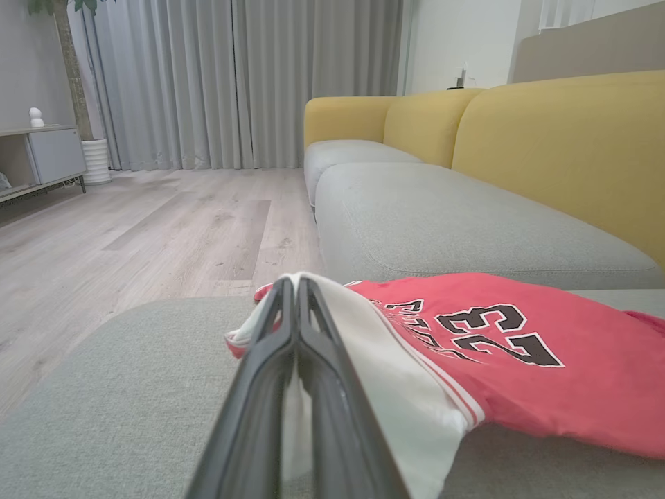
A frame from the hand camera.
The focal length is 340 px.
> Under 1 m from the camera, the point at (52, 55)? Return a boolean.
False
> What's the range from the camera to the point at (652, 482) (m)? No need to be exact. Number only.
0.2
> How do the point at (330, 171) and the point at (594, 353) compare, which is closer to the camera?
point at (594, 353)
> What's the distance from my viewpoint to the point at (370, 109) (m)? No need to be exact. Number only.
2.7
